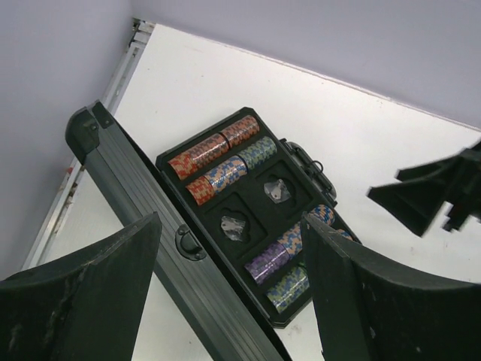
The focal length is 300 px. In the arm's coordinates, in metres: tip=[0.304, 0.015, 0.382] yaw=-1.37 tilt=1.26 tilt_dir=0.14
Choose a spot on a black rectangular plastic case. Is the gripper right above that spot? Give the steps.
Black rectangular plastic case: at (199, 267)
Spot straight below the gripper: (208, 253)
Error right in the picture ≈ -0.007 m
Error up in the picture ≈ -0.011 m
Picture right, in the arm's axes = (cos(yaw), sin(yaw)) = (cos(-1.37), sin(-1.37)) = (0.199, -0.980)
Picture up, in the arm's axes = (-sin(yaw), cos(yaw)) = (0.980, 0.199)
Move = error right × picture right + error up × picture up = -0.007 × (0.199, -0.980) + (-0.011) × (0.980, 0.199) = (-0.012, 0.005) m
New position = tip + move = (0.304, 0.015) + (-0.012, 0.005) = (0.292, 0.020) m
Distance to move = √((-0.012)² + 0.005²) = 0.013 m
Lined up (within 0.02 m)? 0.013 < 0.02, so yes
